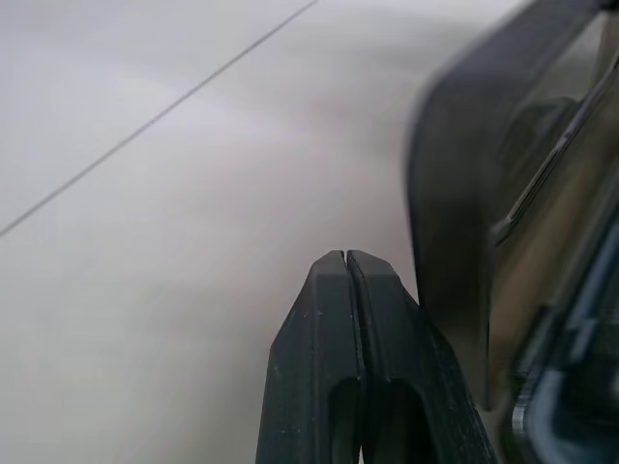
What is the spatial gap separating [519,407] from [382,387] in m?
0.057

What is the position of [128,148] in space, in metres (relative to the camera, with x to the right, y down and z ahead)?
(-0.091, -0.042, 0.191)

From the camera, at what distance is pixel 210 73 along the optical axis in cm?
23.6

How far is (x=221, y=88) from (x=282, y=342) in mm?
195

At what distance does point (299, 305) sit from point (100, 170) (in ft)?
0.495

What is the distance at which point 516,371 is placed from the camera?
10.0 cm

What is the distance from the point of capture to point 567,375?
0.097m

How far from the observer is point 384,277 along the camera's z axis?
7.5 cm

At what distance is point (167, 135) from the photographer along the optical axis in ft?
0.644

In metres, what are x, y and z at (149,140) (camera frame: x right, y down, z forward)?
(-0.081, -0.047, 0.194)

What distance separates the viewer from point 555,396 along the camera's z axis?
0.095m

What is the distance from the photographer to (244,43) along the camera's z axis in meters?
0.261

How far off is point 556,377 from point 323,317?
2.85 inches

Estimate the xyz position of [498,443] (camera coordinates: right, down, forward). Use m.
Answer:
(0.044, 0.049, 0.089)

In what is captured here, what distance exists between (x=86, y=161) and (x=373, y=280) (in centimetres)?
17.0

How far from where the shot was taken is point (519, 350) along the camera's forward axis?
10.3cm

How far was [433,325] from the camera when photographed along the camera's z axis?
0.224 feet
